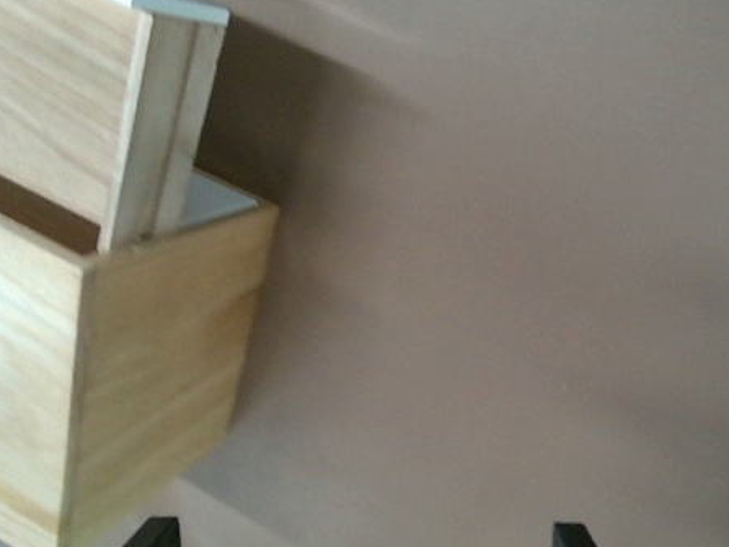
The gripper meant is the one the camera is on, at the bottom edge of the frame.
To bring the fingertips to the drawer @ 18,57, the gripper must move 9.4 inches left, 7.4 inches up and 10.2 inches forward.
Ignoring sideways offset, the box @ 53,384 is ahead of the fingertips along the gripper's pointing direction by 9.0 inches.
For alignment with the box @ 53,384, the direction of travel is left.
